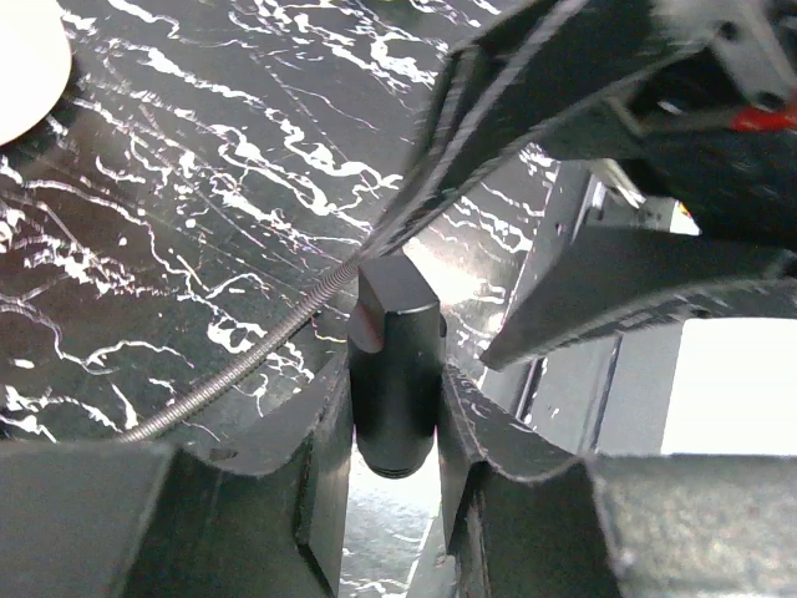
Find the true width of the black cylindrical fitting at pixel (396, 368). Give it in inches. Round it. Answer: 1 in
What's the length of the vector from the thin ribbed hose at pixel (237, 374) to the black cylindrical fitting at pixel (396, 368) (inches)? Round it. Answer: 10 in
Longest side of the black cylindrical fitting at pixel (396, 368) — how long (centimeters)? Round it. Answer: 6 cm
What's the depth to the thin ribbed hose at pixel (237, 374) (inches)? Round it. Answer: 13 in
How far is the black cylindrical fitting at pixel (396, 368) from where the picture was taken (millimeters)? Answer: 115 mm
